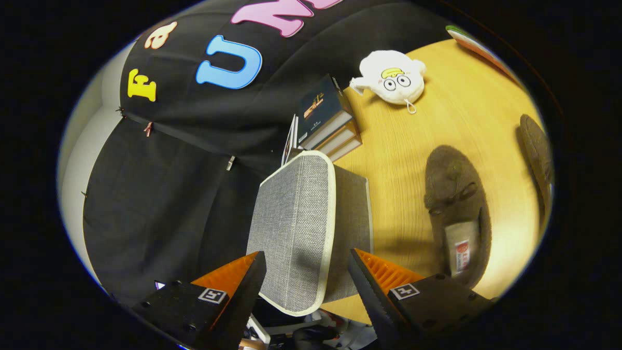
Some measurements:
farthest of the wooden table at (401, 162) and the white-trimmed lid at (293, 225): the wooden table
farthest of the white plush toy at (394, 77) and the spot at pixel (218, 263): the spot at pixel (218, 263)
farthest of the grey fabric storage box at (353, 225) and the spot at pixel (296, 117): the spot at pixel (296, 117)
farthest of the spot at pixel (309, 142) and the spot at pixel (442, 217): the spot at pixel (309, 142)
farthest of the spot at pixel (403, 249) and the spot at pixel (393, 219): the spot at pixel (393, 219)
depth of the spot at pixel (422, 178): 26.3 centimeters
measured distance the white-trimmed lid at (293, 225) to the white plush toy at (394, 77): 38.0 centimeters
